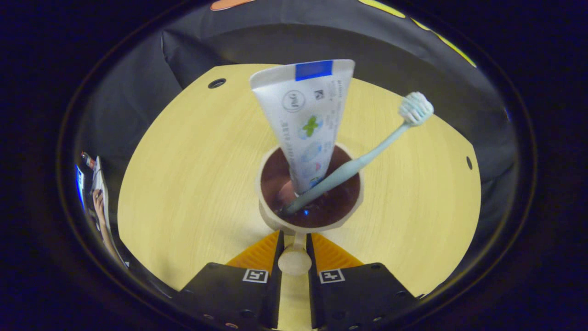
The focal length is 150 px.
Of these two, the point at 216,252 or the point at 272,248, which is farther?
the point at 216,252

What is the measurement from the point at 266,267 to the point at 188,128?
0.267 m

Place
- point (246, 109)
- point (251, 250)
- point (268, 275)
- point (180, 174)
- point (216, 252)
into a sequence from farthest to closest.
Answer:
1. point (246, 109)
2. point (180, 174)
3. point (216, 252)
4. point (251, 250)
5. point (268, 275)

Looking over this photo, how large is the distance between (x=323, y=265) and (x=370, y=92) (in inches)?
13.80

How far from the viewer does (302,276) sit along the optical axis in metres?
0.136

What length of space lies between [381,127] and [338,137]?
0.091 meters

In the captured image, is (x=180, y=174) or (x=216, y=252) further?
(x=180, y=174)

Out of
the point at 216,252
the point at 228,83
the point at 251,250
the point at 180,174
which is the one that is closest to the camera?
the point at 251,250

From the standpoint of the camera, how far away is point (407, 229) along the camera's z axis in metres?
0.152

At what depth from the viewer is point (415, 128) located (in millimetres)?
218

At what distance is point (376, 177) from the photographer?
0.182 m

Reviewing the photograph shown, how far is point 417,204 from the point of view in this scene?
6.50 inches

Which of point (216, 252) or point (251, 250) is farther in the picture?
point (216, 252)

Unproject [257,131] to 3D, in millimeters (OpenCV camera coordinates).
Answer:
(-55, -63, 199)

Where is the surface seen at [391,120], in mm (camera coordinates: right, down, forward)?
(183, -107, 221)

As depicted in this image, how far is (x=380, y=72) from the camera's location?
9.09 inches

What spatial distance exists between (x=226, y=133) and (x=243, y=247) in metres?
0.181

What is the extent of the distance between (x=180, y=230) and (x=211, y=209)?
0.073 metres

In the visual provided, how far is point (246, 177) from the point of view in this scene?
6.91 inches

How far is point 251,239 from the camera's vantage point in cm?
15.0

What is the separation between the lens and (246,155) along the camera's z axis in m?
0.186

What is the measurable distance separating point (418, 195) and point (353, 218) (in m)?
0.128

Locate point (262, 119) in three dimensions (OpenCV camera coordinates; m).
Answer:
(-0.050, -0.087, 0.207)
